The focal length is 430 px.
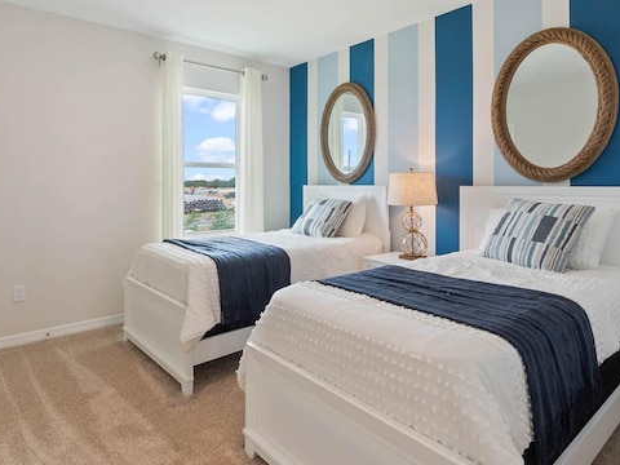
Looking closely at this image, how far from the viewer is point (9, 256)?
3016mm

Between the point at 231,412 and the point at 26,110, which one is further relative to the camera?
the point at 26,110

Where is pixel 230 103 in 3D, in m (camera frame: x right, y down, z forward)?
(-0.82, -1.31, 4.32)

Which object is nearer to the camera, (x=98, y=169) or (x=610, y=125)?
(x=610, y=125)

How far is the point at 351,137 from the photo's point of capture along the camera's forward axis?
163 inches

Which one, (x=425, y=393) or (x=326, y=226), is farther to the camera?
(x=326, y=226)

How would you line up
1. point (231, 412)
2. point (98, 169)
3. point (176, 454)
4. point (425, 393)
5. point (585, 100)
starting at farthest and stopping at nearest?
1. point (98, 169)
2. point (585, 100)
3. point (231, 412)
4. point (176, 454)
5. point (425, 393)

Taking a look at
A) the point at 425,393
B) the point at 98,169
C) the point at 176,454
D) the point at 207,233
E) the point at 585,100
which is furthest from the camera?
the point at 207,233

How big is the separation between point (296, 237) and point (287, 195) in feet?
4.27

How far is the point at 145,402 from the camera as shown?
2295 millimetres

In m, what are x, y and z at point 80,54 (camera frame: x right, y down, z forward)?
(-1.83, -1.42, 3.27)

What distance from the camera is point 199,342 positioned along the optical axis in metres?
2.49

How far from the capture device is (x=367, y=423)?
4.56ft

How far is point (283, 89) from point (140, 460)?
3.93m

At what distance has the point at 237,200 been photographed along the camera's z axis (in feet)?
14.5

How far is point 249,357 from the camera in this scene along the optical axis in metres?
1.91

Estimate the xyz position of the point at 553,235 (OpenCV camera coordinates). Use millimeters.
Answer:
(1284, 17, 2402)

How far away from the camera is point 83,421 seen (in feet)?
6.78

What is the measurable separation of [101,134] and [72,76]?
0.48m

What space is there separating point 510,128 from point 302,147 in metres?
2.18

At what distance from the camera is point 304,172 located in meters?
4.66

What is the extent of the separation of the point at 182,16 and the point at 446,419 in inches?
131

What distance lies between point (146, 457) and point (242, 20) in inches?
123
